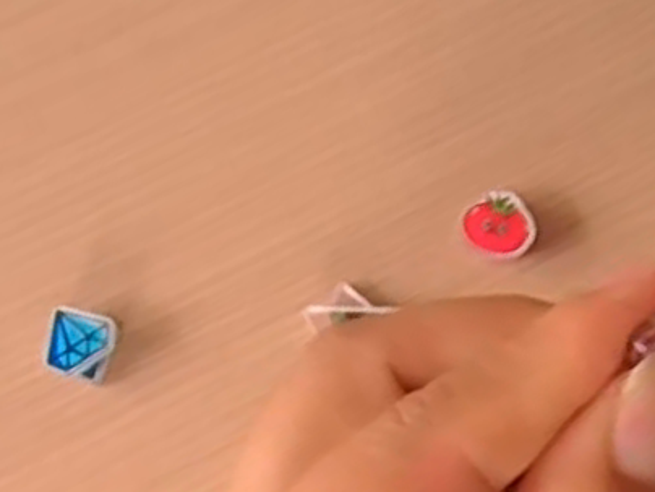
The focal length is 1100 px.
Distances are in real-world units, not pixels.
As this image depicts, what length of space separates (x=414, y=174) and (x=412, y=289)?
1.01 inches

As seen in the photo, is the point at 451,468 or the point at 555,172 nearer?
the point at 451,468

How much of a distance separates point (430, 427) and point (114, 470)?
0.104 metres

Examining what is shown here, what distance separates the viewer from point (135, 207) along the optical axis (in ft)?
0.773

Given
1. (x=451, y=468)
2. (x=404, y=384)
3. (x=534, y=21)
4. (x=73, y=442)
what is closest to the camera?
(x=451, y=468)

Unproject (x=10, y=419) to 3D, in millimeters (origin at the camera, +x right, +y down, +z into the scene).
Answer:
(-63, 34, 222)

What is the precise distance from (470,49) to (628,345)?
11.9 cm

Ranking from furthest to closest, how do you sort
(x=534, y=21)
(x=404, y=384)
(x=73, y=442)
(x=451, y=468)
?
(x=534, y=21), (x=73, y=442), (x=404, y=384), (x=451, y=468)

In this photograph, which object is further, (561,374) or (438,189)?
(438,189)

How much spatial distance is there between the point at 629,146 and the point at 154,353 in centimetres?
10.8

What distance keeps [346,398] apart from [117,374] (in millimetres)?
87

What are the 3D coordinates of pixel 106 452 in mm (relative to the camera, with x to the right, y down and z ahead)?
(-43, 40, 218)

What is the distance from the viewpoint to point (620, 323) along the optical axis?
13.6cm

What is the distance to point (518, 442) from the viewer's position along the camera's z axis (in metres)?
0.131

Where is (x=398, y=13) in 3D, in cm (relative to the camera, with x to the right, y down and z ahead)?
(1.6, -5.2, 24.5)

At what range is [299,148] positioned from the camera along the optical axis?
0.236m

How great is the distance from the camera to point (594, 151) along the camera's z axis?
230 mm

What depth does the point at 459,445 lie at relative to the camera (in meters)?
0.129

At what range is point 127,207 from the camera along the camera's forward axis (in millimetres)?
235

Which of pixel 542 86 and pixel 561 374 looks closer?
pixel 561 374

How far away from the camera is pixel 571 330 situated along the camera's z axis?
0.135 metres

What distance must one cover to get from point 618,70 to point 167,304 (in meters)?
0.109

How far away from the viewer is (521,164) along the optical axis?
230mm
